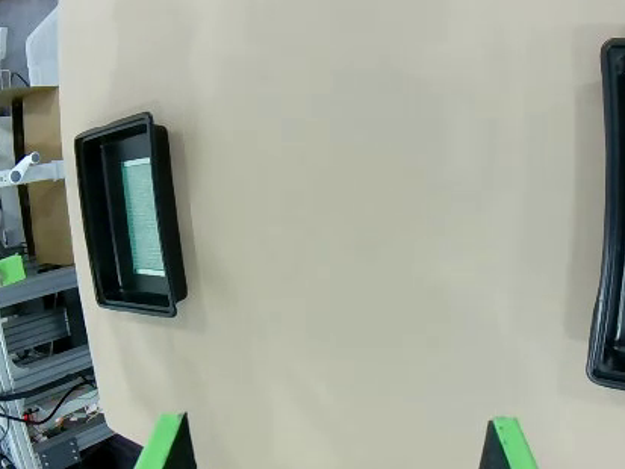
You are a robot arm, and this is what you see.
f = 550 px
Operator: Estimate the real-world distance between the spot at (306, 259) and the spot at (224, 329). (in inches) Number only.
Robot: 4.9
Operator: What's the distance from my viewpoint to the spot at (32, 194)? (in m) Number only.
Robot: 1.757
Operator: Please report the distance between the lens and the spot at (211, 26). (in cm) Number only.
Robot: 44.2
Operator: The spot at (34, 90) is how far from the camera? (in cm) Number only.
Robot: 158.0
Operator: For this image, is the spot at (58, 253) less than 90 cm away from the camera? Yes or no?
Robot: No
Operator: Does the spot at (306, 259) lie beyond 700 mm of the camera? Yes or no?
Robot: No
